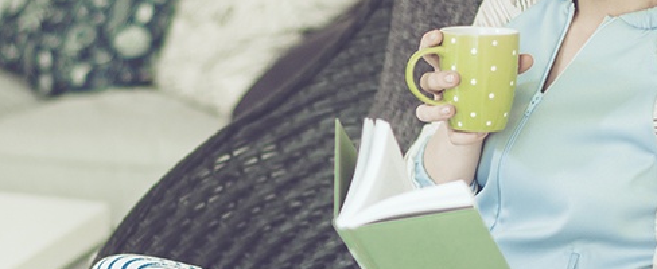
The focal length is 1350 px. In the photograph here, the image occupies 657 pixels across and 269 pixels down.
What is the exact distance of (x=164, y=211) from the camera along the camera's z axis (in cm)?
155

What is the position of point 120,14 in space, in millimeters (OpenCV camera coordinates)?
(-407, -236, 2625)

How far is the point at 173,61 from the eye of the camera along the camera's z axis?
2538mm

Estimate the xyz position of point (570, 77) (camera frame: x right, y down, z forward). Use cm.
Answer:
(23, -5, 127)

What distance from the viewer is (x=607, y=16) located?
128 centimetres

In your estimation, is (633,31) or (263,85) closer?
(633,31)

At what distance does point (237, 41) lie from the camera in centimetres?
244

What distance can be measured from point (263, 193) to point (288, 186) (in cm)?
4

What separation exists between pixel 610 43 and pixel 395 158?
0.28m

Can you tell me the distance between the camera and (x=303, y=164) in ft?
5.37

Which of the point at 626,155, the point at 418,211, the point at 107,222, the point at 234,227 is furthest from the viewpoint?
the point at 107,222

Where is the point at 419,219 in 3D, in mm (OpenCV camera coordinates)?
(65, 61, 963)

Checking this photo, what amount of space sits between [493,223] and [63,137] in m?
1.21

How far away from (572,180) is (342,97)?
51cm

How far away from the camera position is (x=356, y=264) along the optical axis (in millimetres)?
1572

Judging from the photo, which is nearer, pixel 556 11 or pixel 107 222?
pixel 556 11

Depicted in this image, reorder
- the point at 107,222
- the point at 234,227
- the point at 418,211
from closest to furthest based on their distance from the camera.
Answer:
1. the point at 418,211
2. the point at 234,227
3. the point at 107,222

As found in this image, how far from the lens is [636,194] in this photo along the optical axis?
47.9 inches

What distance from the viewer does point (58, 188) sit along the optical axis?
7.72ft

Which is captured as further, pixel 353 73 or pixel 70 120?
pixel 70 120

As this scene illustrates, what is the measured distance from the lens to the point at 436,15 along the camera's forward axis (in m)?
1.59

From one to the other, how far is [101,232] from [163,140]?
0.78 feet

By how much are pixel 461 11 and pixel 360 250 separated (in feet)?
2.04
